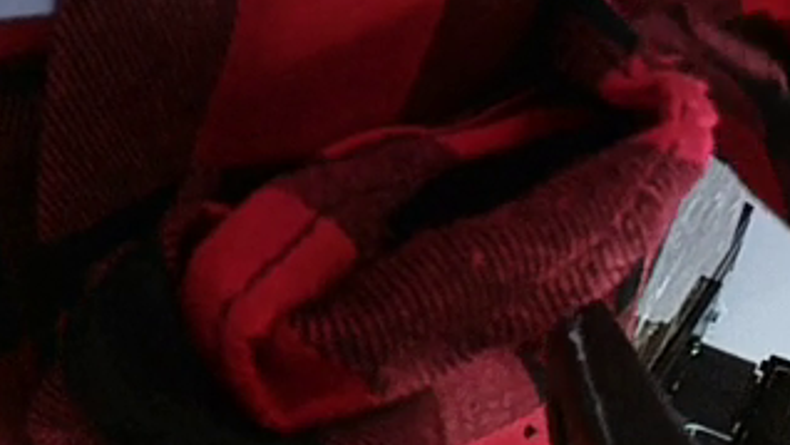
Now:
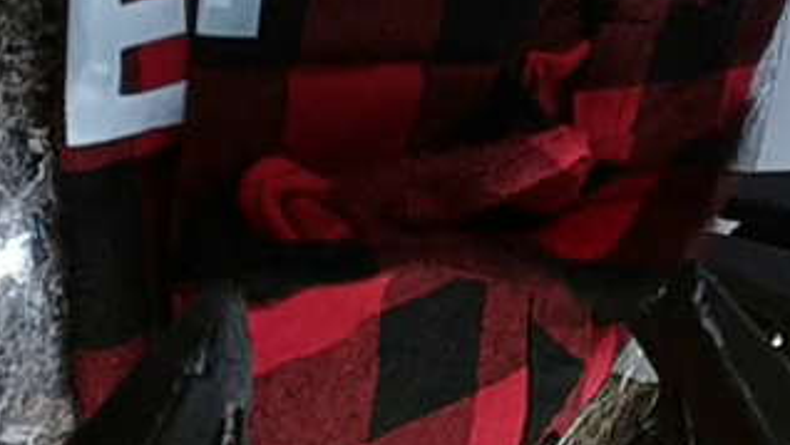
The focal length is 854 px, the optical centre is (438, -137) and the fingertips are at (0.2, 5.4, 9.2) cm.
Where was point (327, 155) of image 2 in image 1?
[296, 88]
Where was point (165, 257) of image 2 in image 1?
[31, 248]
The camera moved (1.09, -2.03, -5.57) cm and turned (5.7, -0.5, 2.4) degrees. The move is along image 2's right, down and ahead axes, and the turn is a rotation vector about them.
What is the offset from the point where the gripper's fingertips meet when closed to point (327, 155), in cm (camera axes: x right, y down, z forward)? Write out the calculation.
Same point in image 1: (296, 88)
Lens distortion: too large to triangulate
Depth by eye ≈ 15.8 cm
Right of the camera ≈ -2.1 cm
Down from the camera ≈ 5.7 cm
Offset = (right, down, depth) - fingertips = (-2.1, 5.7, 15.8) - (0.2, 5.4, 9.2) = (-2.3, 0.3, 6.6) cm
Would the fingertips close on that exact spot? no
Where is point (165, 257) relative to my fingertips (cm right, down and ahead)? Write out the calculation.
Same point in image 1: (31, 248)
Lens distortion: too large to triangulate
Depth by eye ≈ 13.0 cm
Right of the camera ≈ -4.7 cm
Down from the camera ≈ 6.7 cm
Offset = (right, down, depth) - fingertips = (-4.7, 6.7, 13.0) - (0.2, 5.4, 9.2) = (-4.9, 1.3, 3.8) cm
Would the fingertips close on that exact spot? no
